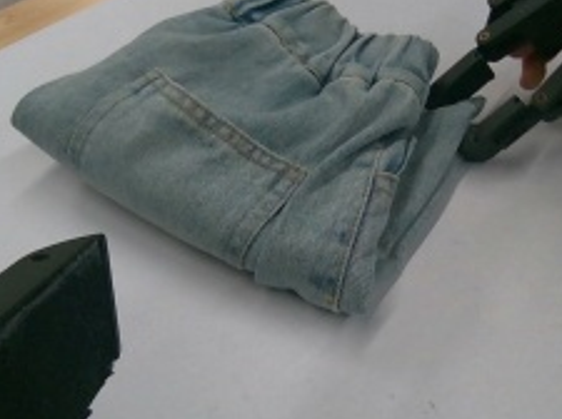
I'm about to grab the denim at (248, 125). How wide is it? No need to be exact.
17 centimeters
